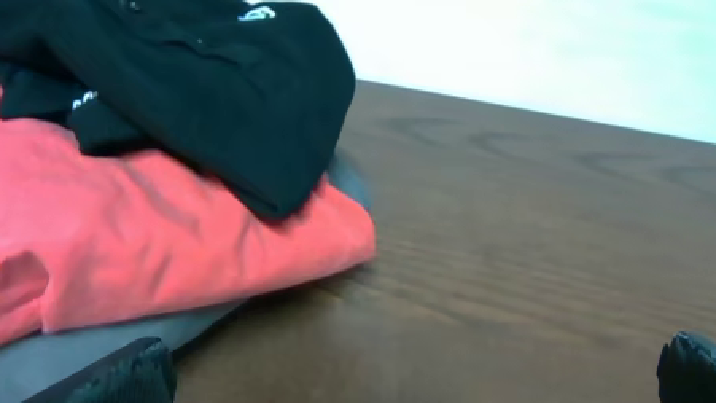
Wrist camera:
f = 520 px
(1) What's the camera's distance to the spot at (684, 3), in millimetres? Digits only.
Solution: 494
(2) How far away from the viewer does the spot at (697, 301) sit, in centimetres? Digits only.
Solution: 35.3
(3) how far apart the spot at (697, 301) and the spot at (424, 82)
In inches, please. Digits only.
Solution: 14.4
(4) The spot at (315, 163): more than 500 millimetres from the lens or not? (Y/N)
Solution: N
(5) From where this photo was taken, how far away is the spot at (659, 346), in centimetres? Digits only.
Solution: 31.7
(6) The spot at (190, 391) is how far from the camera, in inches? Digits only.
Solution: 10.8
